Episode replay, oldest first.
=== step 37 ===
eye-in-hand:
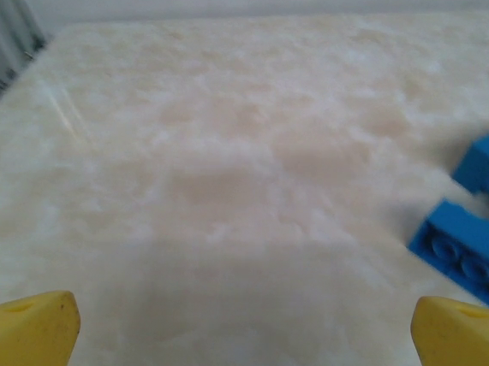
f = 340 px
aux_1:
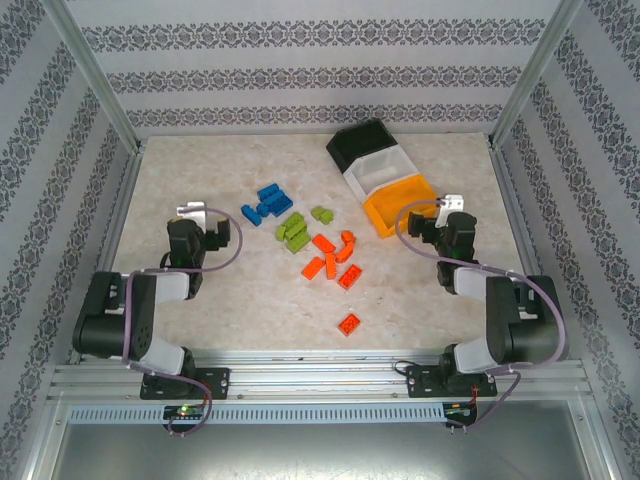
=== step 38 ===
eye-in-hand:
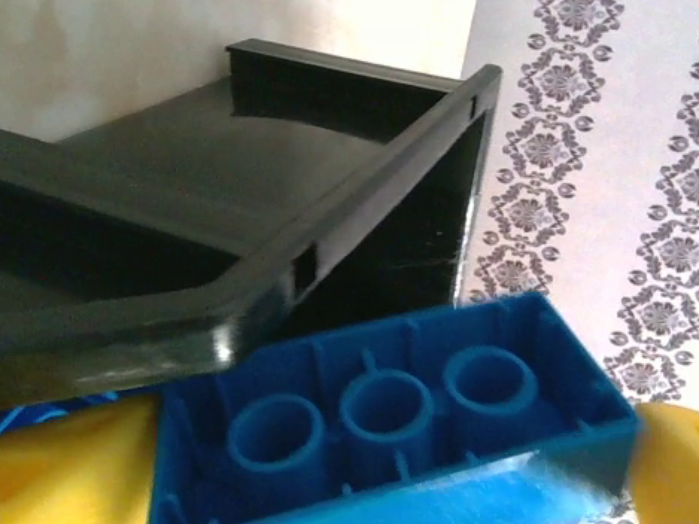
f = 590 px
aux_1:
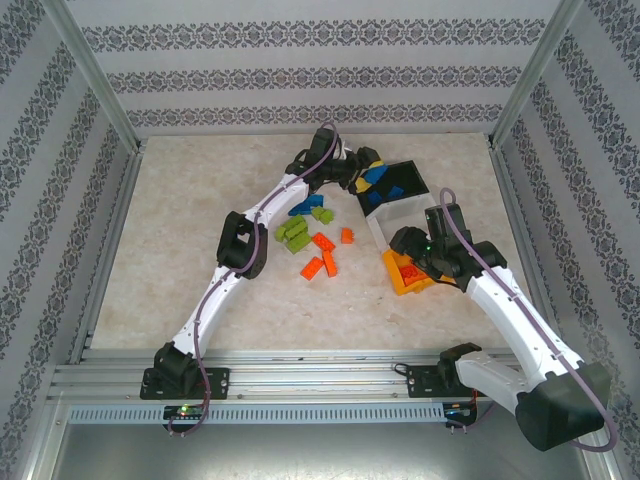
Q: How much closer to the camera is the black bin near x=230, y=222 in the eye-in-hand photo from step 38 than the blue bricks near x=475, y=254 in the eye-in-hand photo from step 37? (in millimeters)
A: 81 millimeters
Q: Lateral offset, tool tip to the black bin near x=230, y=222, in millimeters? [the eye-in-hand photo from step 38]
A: 24 millimeters to the left
